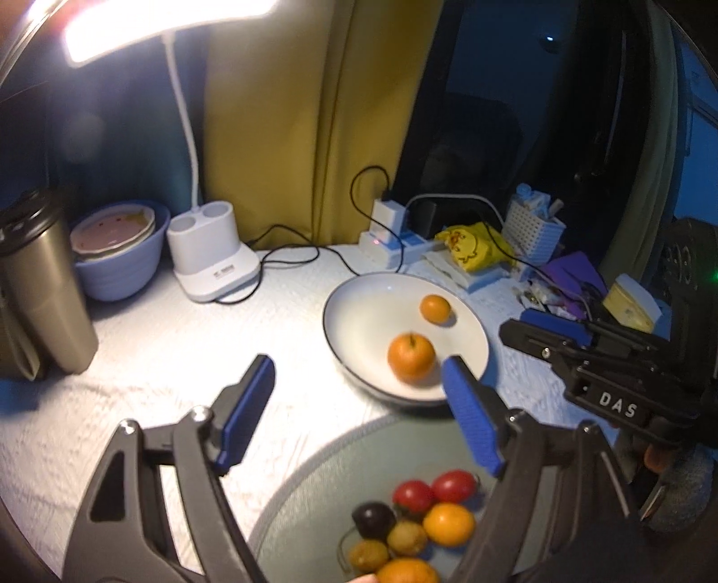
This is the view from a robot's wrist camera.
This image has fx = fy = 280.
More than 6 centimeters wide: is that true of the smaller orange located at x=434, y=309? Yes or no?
no

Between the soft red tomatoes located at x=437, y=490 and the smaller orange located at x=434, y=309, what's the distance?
Around 19.5 centimeters, point to point.

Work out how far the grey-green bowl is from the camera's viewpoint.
14.6 centimeters from the camera.

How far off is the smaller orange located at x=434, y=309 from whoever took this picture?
I'd say 30.0 centimeters.

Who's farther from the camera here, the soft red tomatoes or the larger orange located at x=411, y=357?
The larger orange, it's more distant.

